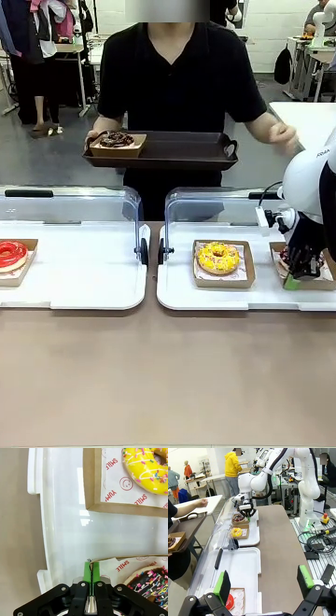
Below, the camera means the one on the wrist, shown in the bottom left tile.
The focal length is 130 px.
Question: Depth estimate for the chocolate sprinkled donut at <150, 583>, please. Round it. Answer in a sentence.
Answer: From the lens, the chocolate sprinkled donut at <150, 583> is about 14cm away.

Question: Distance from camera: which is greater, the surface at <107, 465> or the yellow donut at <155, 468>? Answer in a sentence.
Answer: In terms of distance to the camera, between the surface at <107, 465> and the yellow donut at <155, 468> the larger belongs to the surface at <107, 465>.

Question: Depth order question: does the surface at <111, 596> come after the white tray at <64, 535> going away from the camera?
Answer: No.

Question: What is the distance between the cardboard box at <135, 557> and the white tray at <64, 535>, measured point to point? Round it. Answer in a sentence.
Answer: The direct distance between the cardboard box at <135, 557> and the white tray at <64, 535> works out to 10cm.

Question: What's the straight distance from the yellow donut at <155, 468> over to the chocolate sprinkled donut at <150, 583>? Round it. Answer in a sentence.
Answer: Measured in 3D, the distance from the yellow donut at <155, 468> to the chocolate sprinkled donut at <150, 583> is 14cm.

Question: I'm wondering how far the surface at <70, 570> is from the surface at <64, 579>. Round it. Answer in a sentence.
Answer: The surface at <64, 579> and the surface at <70, 570> are 2cm apart.

